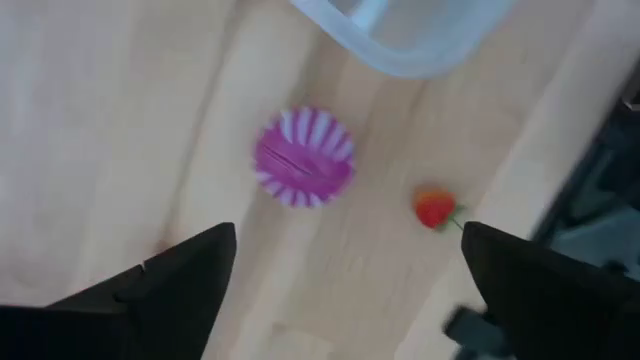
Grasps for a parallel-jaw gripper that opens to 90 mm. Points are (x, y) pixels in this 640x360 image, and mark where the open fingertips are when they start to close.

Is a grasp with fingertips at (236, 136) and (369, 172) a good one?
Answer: Yes

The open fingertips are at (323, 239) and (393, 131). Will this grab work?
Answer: No

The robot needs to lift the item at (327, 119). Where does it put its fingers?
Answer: [[239, 148], [366, 165]]

